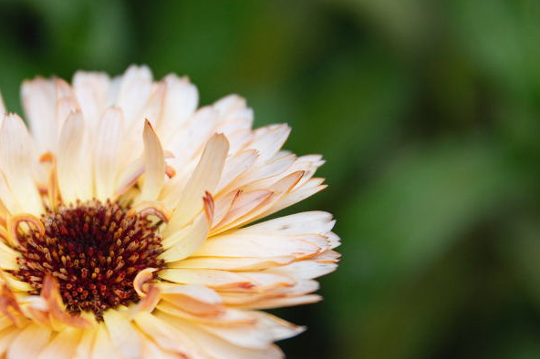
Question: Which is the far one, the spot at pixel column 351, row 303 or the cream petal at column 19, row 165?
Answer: spot at pixel column 351, row 303

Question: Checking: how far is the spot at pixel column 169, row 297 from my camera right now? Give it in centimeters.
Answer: 15.7

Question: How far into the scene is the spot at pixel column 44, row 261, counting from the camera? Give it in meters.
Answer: 0.173

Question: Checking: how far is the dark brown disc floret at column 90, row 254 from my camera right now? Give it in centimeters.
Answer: 17.2

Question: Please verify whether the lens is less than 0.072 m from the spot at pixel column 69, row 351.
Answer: no

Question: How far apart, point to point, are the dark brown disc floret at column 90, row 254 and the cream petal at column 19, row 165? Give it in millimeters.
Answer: 15

